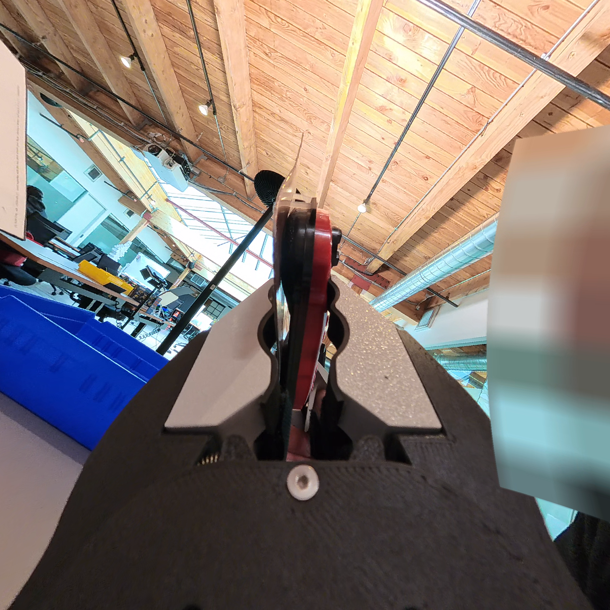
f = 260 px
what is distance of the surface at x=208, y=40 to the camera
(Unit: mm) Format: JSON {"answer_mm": 2770}
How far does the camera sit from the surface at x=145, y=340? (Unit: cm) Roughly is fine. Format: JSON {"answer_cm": 384}
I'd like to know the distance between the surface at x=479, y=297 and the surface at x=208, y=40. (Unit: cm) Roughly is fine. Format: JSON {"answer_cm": 430}
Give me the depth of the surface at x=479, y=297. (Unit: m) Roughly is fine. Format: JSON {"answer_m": 3.24}
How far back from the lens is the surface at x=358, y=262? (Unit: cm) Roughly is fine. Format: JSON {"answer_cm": 455}
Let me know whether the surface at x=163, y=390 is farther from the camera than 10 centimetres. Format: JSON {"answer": false}
